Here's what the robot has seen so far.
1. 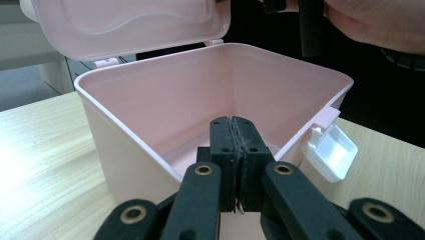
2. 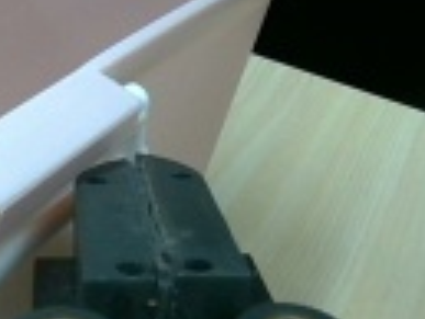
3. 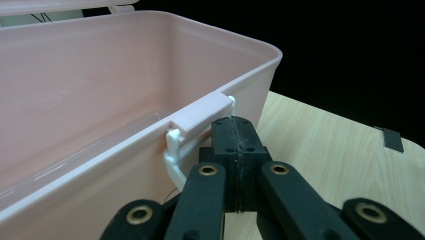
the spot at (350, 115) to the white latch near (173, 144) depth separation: 26 inches
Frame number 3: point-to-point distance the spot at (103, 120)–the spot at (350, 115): 31 inches
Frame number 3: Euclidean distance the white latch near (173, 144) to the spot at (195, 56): 7 inches
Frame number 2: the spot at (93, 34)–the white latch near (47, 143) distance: 6 inches
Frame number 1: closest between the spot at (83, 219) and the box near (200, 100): the spot at (83, 219)
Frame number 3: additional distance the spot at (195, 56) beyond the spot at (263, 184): 7 inches
